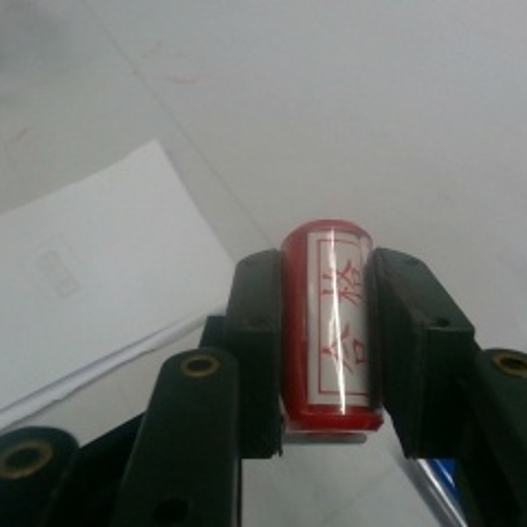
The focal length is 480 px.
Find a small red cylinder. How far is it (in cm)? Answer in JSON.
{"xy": [332, 407], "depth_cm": 8.9}
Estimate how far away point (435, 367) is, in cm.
7.5
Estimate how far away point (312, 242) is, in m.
0.106
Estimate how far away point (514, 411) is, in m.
0.061
